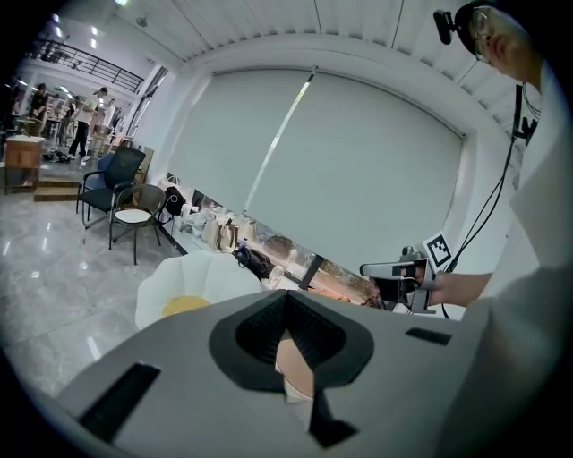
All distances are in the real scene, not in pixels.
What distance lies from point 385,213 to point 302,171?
2.566 ft

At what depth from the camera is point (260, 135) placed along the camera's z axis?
3.958ft

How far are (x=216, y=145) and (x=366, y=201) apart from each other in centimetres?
169.2

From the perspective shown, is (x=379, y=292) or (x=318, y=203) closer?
(x=379, y=292)

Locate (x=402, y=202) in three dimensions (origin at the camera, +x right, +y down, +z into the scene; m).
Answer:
(0.966, -0.183, 0.906)

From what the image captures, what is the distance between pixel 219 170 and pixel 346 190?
1305mm

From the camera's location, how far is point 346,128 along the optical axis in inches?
38.81

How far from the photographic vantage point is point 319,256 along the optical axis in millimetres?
1166

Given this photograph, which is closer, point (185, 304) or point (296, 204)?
point (185, 304)

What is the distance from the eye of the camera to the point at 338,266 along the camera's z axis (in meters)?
1.09

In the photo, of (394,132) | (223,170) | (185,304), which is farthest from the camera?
(223,170)

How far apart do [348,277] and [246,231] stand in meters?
1.29

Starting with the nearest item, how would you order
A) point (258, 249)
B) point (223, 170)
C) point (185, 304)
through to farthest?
point (185, 304)
point (223, 170)
point (258, 249)

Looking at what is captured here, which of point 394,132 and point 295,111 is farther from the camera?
point 295,111

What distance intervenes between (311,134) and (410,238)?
4.104 ft

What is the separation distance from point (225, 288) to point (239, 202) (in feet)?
2.68

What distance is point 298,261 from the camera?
1573mm

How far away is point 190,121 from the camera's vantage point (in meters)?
1.50

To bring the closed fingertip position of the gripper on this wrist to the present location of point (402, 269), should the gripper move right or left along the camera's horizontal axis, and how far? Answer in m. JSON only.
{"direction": "right", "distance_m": 0.211}

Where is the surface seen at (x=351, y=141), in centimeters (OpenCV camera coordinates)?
(56.6, -71.2, 98.6)

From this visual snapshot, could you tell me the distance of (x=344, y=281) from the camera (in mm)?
1360

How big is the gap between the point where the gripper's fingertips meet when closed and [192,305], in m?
1.02

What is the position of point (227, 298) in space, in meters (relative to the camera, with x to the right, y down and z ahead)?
(-0.388, 0.499, 0.813)

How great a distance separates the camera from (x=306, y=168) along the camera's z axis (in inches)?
43.71

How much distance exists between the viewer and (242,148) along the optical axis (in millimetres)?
1269

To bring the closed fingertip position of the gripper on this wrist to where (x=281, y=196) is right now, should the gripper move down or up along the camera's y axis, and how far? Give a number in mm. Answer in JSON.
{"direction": "up", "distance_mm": 308}

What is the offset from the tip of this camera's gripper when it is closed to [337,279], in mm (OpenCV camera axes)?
(563, 551, 1269)
